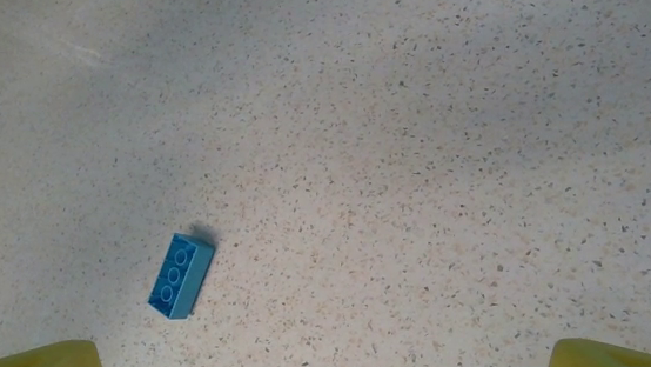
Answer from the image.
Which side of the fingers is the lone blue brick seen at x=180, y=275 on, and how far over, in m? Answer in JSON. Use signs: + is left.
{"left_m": 0.113}
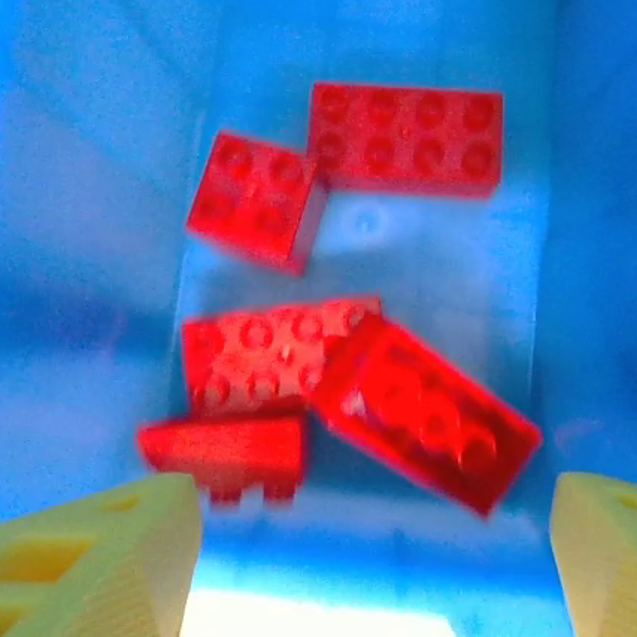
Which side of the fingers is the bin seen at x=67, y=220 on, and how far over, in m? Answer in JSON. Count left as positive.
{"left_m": 0.070}
